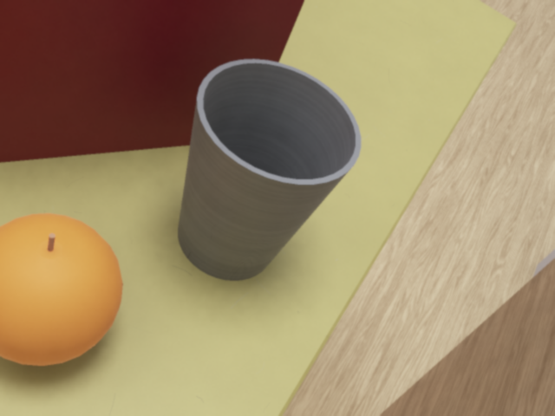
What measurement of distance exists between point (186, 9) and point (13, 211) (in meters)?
0.144

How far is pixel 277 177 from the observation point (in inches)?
11.97

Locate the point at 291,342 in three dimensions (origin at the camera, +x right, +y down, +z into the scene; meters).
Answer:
(0.008, 0.075, 0.375)

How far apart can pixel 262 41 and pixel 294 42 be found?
0.553ft

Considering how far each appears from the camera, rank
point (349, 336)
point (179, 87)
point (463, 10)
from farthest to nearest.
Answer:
point (349, 336) > point (463, 10) > point (179, 87)

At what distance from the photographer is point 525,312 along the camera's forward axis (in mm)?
835

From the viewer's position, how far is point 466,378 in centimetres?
89.3

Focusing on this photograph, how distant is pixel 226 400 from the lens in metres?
0.342

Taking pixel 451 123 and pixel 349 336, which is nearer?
pixel 451 123

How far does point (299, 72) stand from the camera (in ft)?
1.174

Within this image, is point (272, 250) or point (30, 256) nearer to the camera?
point (30, 256)

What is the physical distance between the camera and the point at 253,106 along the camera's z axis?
371 mm

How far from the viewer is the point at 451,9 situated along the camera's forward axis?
2.221 feet

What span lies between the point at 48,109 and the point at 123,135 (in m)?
0.053

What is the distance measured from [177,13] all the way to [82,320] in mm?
165

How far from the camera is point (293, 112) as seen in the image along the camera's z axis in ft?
1.221

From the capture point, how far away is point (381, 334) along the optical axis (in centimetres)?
135.8

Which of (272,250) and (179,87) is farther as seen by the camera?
(179,87)

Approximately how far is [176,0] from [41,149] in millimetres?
122

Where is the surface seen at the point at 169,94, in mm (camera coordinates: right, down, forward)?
(-64, -67, 398)

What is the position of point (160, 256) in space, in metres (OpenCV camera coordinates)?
(-0.066, 0.028, 0.383)

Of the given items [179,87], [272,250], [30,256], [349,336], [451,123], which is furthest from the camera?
[349,336]

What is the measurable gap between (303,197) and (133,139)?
0.147 metres
